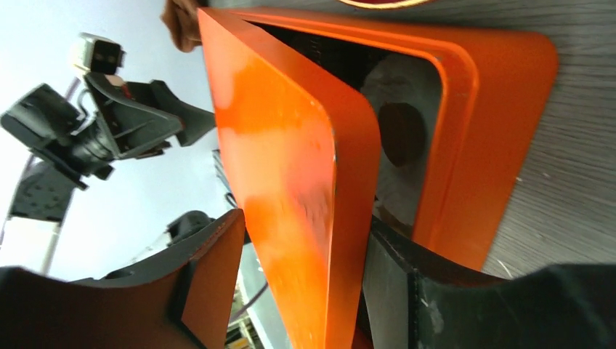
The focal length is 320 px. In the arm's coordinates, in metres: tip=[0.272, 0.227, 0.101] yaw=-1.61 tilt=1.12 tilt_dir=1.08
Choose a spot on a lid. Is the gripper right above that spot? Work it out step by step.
Lid: pixel (291, 182)
Where the gripper would land: (297, 216)
Error right in the image: about 0.006 m
Error up in the image: about 0.023 m
Image right, in the arm's axes = (cos(yaw), sin(yaw)) = (cos(-1.61), sin(-1.61)) = (-0.039, -0.999)
Image up, in the arm's axes = (-sin(yaw), cos(yaw)) = (0.999, -0.039)
Move = error right * image right + error up * image up = 0.006 * (-0.039, -0.999) + 0.023 * (0.999, -0.039) = (0.023, -0.007) m
Goal = tip + move = (0.272, 0.227) + (0.023, -0.007) = (0.295, 0.220) m
Length of the move = sqrt(0.023^2 + (-0.007)^2) = 0.024 m
Lined up (within 0.02 m)? 0.024 >= 0.02, so no
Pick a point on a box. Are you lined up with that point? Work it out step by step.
Box: pixel (508, 110)
Where the gripper would land: (297, 216)
Error right in the image: about 0.049 m
Error up in the image: about 0.055 m
Image right, in the arm's axes = (cos(yaw), sin(yaw)) = (cos(-1.61), sin(-1.61)) = (-0.039, -0.999)
Image up, in the arm's axes = (-sin(yaw), cos(yaw)) = (0.999, -0.039)
Move = error right * image right + error up * image up = 0.049 * (-0.039, -0.999) + 0.055 * (0.999, -0.039) = (0.053, -0.051) m
Goal = tip + move = (0.272, 0.227) + (0.053, -0.051) = (0.325, 0.176) m
Length of the move = sqrt(0.053^2 + (-0.051)^2) = 0.074 m
Lined up (within 0.02 m)? 0.074 >= 0.02, so no
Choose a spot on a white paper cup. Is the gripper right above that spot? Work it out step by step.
White paper cup: pixel (396, 80)
Where the gripper would land: (297, 216)
Error right in the image: about -0.029 m (as if seen from straight overhead; perspective puts the point's pixel right of the landing spot)
Error up in the image: about 0.052 m
Image right, in the arm's axes = (cos(yaw), sin(yaw)) = (cos(-1.61), sin(-1.61)) = (-0.039, -0.999)
Image up, in the arm's axes = (-sin(yaw), cos(yaw)) = (0.999, -0.039)
Move = error right * image right + error up * image up = -0.029 * (-0.039, -0.999) + 0.052 * (0.999, -0.039) = (0.053, 0.027) m
Goal = tip + move = (0.272, 0.227) + (0.053, 0.027) = (0.325, 0.254) m
Length of the move = sqrt(0.053^2 + 0.027^2) = 0.059 m
Lined up (within 0.02 m)? 0.059 >= 0.02, so no
